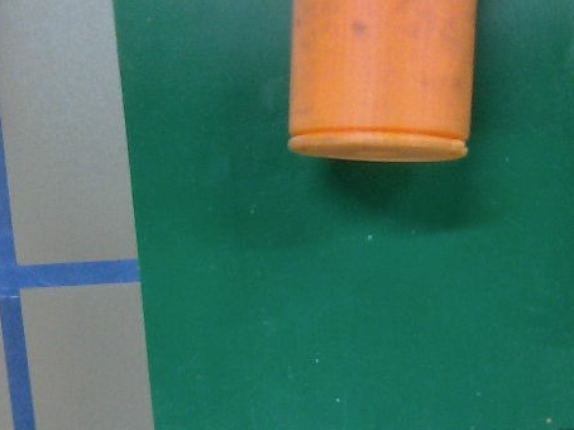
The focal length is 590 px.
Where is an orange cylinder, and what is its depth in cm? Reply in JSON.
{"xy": [386, 0], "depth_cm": 13.2}
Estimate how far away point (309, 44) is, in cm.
14.0
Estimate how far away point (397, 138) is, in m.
0.135
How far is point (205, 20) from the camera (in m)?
0.168
